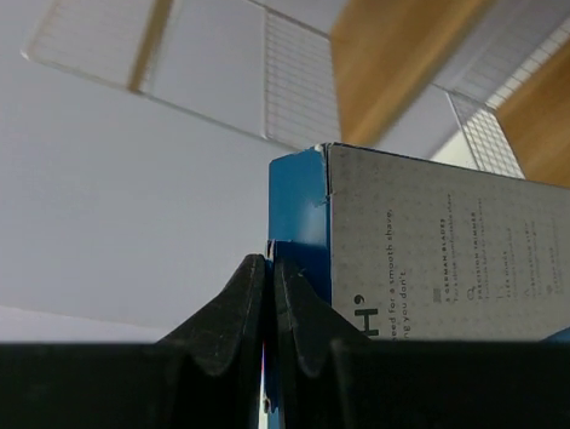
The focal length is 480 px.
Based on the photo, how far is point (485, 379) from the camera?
3.2cm

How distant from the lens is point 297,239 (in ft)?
0.474

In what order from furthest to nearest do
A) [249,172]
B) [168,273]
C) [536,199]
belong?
1. [168,273]
2. [249,172]
3. [536,199]

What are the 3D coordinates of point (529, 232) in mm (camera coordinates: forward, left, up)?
(184, -93, -7)

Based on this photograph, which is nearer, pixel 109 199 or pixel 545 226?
pixel 545 226

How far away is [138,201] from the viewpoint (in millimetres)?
718

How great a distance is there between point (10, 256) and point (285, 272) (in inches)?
32.22

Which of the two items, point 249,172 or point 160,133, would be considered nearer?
point 160,133

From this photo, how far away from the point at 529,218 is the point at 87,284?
0.852m

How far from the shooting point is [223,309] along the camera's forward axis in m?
0.098

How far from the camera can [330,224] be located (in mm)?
136

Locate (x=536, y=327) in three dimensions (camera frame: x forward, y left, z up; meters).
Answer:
(0.181, -0.094, -0.042)

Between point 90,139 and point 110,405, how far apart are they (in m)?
0.642

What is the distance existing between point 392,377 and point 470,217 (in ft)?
0.480

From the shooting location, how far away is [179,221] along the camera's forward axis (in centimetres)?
76.5

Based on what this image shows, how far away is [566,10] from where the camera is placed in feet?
1.594

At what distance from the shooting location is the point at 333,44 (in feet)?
1.535

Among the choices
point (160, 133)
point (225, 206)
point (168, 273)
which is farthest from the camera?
point (168, 273)

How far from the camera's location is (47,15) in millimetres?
316

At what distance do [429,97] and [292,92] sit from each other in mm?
271

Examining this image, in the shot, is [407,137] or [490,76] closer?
[490,76]

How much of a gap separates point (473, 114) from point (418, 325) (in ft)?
1.517

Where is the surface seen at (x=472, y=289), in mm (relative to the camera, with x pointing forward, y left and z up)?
(163, -63, -25)
